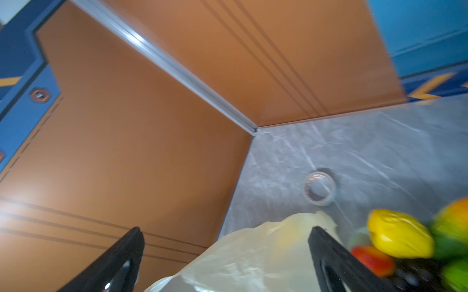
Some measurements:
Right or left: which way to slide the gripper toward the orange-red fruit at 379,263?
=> right
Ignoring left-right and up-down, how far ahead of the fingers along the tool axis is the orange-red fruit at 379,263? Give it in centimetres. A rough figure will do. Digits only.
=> 10
